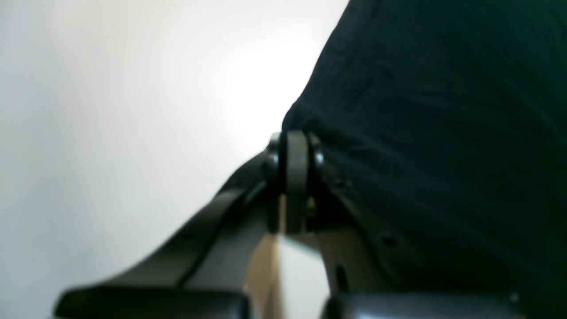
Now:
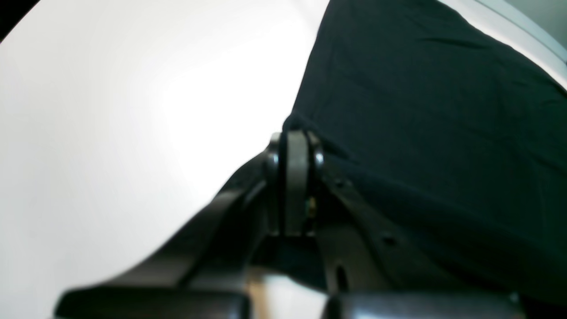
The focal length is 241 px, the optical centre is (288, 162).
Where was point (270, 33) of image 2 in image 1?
out of view
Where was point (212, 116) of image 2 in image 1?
out of view
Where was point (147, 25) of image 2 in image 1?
out of view
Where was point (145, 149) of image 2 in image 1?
out of view
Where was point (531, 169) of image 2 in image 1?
out of view
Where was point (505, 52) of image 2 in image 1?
out of view
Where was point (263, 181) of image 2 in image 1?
on the gripper
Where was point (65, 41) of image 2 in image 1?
out of view
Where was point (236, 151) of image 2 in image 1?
out of view
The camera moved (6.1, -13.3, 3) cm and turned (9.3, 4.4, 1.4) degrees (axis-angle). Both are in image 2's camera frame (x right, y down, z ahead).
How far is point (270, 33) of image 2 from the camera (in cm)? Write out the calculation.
Same point in image 1: out of view, so can't triangulate
Depth ~ 26.1 cm
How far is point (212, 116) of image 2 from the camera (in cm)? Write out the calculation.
Same point in image 1: out of view, so can't triangulate
Depth ~ 20.7 cm
